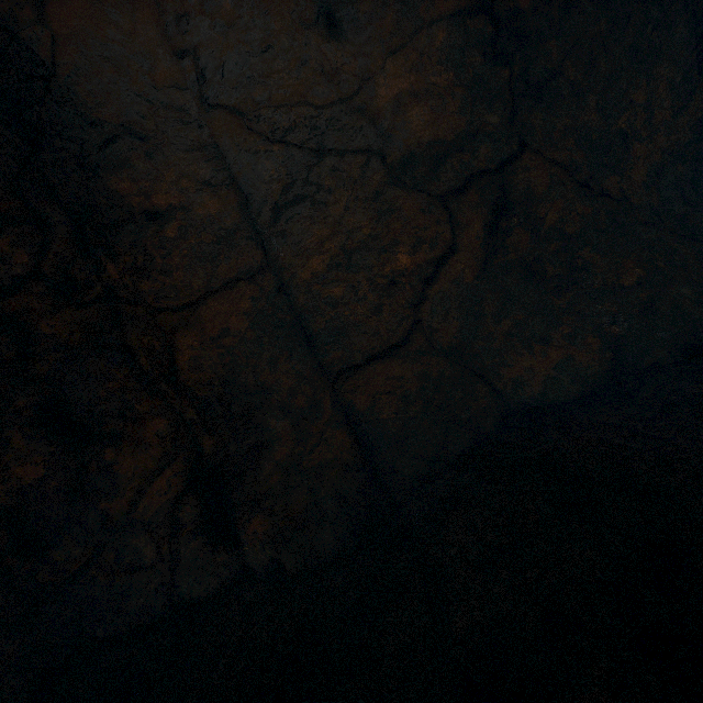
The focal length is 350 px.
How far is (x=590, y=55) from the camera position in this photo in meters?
3.86

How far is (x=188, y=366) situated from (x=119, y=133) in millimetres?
2052

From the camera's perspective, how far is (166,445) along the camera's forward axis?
3.32 metres

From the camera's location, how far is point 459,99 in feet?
12.5

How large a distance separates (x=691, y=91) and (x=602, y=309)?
3.34 metres

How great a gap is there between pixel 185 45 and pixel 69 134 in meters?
1.21

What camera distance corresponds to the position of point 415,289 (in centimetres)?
354

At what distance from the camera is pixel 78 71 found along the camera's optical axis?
108 inches

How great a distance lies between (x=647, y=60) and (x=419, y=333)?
4284 millimetres

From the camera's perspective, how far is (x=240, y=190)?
3.45m

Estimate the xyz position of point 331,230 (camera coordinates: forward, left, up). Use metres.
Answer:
(3.46, 0.20, 1.19)

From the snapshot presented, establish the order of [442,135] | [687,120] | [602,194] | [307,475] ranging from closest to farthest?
[307,475]
[442,135]
[602,194]
[687,120]

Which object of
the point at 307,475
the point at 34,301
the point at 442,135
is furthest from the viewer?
the point at 442,135

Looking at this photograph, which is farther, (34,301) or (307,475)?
(34,301)

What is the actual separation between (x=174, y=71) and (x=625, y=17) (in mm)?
4705

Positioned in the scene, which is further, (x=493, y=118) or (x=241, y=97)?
(x=493, y=118)

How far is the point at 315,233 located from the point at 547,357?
2.65m

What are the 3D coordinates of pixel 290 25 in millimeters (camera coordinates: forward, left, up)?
(3012, 522, 2791)

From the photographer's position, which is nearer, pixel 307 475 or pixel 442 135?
pixel 307 475

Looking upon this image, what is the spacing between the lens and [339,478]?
116 inches

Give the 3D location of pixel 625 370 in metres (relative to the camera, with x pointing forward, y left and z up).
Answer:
(3.45, -2.69, -0.19)

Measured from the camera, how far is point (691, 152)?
4.57m

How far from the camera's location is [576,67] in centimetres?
389
